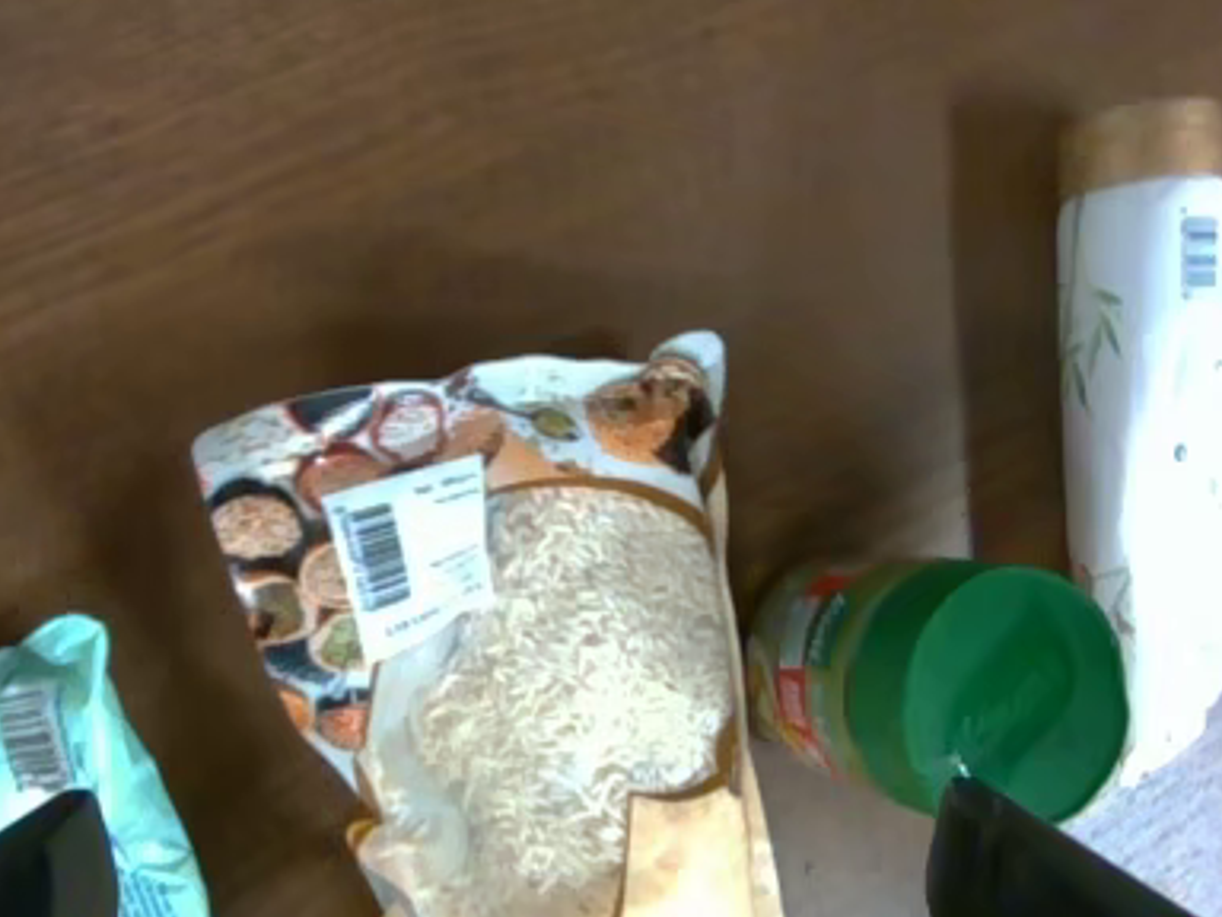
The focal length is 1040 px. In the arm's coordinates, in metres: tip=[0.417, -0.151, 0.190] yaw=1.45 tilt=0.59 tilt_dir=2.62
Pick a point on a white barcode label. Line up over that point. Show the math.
White barcode label: pixel (408, 520)
Spot straight below the gripper: (363, 672)
Gap right in the picture ≈ 0.011 m
Gap up in the picture ≈ 0.036 m
Picture right, in the arm's axes = (cos(yaw), sin(yaw)) = (cos(1.45), sin(1.45)) = (0.121, 0.993)
Picture up, in the arm's axes = (-sin(yaw), cos(yaw)) = (-0.993, 0.121)
Move = gap right × picture right + gap up × picture up = 0.011 × (0.121, 0.993) + 0.036 × (-0.993, 0.121) = (-0.034, 0.015) m
Target = tip + move = (0.417, -0.151) + (-0.034, 0.015) = (0.383, -0.136) m
Length of the move = √((-0.034)² + 0.015²) = 0.037 m
Lined up before moving (within 0.02 m)? 0.037 ≥ 0.02, so no
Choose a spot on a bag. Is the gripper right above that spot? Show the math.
Bag: pixel (472, 517)
Spot straight below the gripper: (363, 672)
Gap right in the picture ≈ 0.029 m
Gap up in the picture ≈ 0.037 m
Picture right, in the arm's axes = (cos(yaw), sin(yaw)) = (cos(1.45), sin(1.45)) = (0.121, 0.993)
Picture up, in the arm's axes = (-sin(yaw), cos(yaw)) = (-0.993, 0.121)
Move = gap right × picture right + gap up × picture up = 0.029 × (0.121, 0.993) + 0.037 × (-0.993, 0.121) = (-0.033, 0.033) m
Target = tip + move = (0.417, -0.151) + (-0.033, 0.033) = (0.384, -0.118) m
Length of the move = √((-0.033)² + 0.033²) = 0.047 m
Lined up (within 0.02 m)? 0.047 ≥ 0.02, so no
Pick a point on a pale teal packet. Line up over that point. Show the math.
Pale teal packet: pixel (27, 733)
Spot straight below the gripper: (363, 672)
Gap right in the picture ≈ -0.074 m
Gap up in the picture ≈ -0.014 m
Picture right, in the arm's axes = (cos(yaw), sin(yaw)) = (cos(1.45), sin(1.45)) = (0.121, 0.993)
Picture up, in the arm's axes = (-sin(yaw), cos(yaw)) = (-0.993, 0.121)
Move = gap right × picture right + gap up × picture up = -0.074 × (0.121, 0.993) + (-0.014) × (-0.993, 0.121) = (0.005, -0.075) m
Target = tip + move = (0.417, -0.151) + (0.005, -0.075) = (0.422, -0.226) m
Length of the move = √(0.005² + (-0.075)²) = 0.075 m
Lined up before moving (within 0.02 m)? 0.075 ≥ 0.02, so no
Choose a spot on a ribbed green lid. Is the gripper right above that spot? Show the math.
Ribbed green lid: pixel (988, 670)
Spot straight below the gripper: (363, 672)
Gap right in the picture ≈ 0.145 m
Gap up in the picture ≈ 0.000 m
Picture right, in the arm's axes = (cos(yaw), sin(yaw)) = (cos(1.45), sin(1.45)) = (0.121, 0.993)
Picture up, in the arm's axes = (-sin(yaw), cos(yaw)) = (-0.993, 0.121)
Move = gap right × picture right + gap up × picture up = 0.145 × (0.121, 0.993) + 0.000 × (-0.993, 0.121) = (0.018, 0.144) m
Target = tip + move = (0.417, -0.151) + (0.018, 0.144) = (0.435, -0.007) m
Length of the move = √(0.018² + 0.144²) = 0.145 m
Lined up (within 0.02 m)? 0.145 ≥ 0.02, so no
